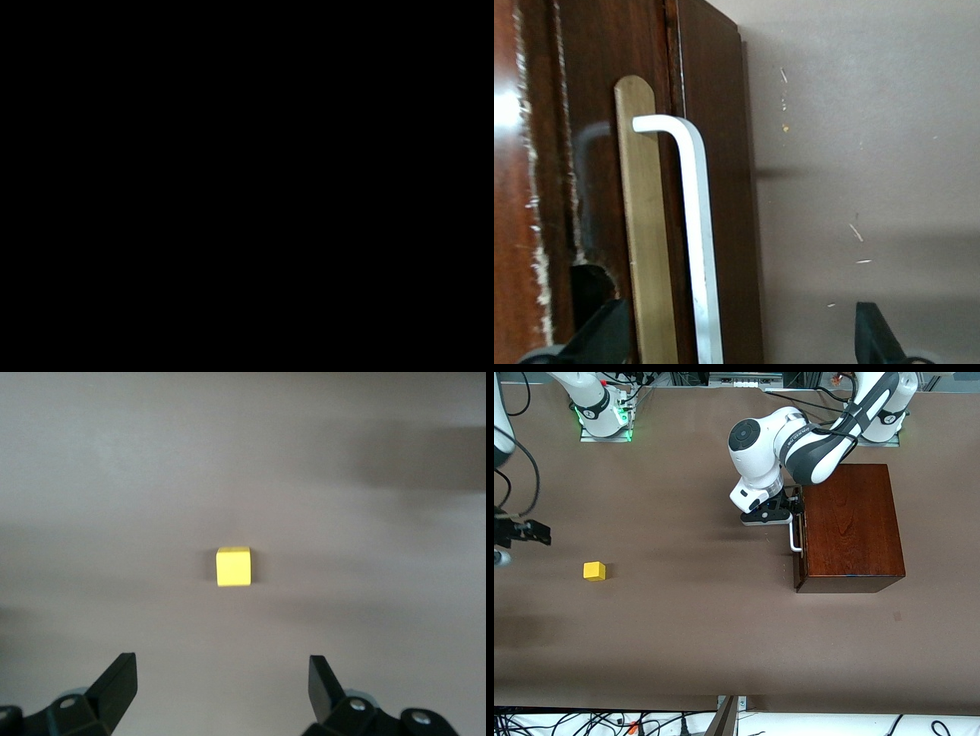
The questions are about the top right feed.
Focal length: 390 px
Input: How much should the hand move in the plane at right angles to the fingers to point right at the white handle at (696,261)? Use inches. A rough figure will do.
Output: 1 left, 1 up
